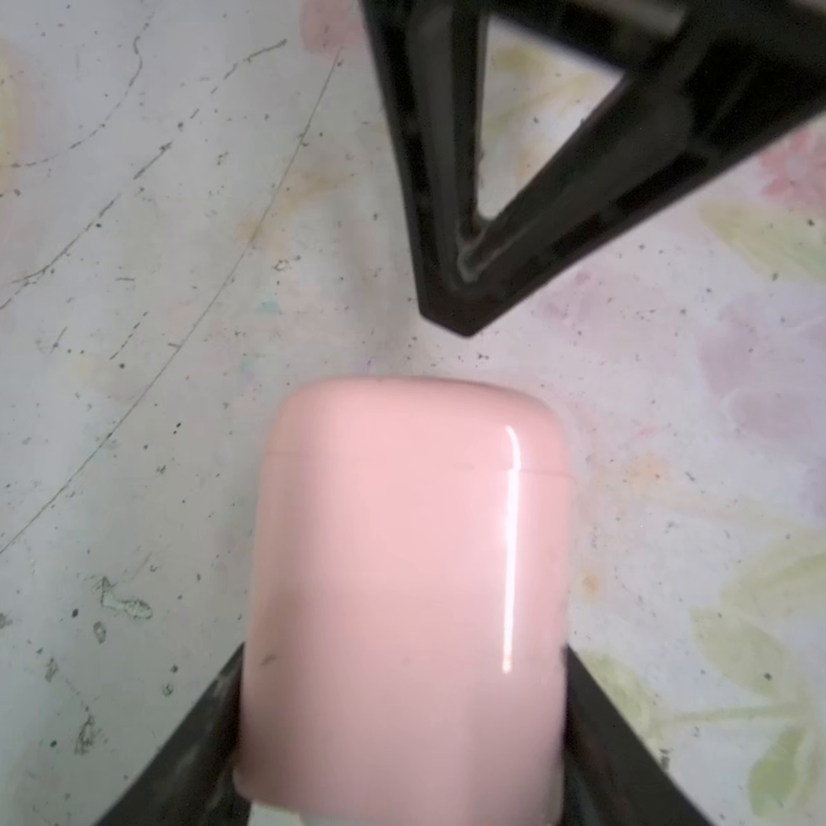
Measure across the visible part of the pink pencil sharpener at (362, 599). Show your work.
Actual size ≈ 5.1 cm
Endpoints: (251, 593), (565, 612)
Size in the image = √((565 − 251)² + (612 − 593)²) = 315 px
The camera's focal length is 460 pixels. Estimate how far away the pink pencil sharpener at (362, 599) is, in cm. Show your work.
Depth = focal length × actual size / size in the image = 460 × 5.1 / 315 = 7.4 cm
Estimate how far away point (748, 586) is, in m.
0.139
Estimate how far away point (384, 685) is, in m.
0.069
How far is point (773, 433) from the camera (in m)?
0.144
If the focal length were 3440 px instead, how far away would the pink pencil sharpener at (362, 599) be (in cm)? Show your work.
Depth = focal length × actual size / size in the image = 3440 × 5.1 / 315 = 55.7 cm
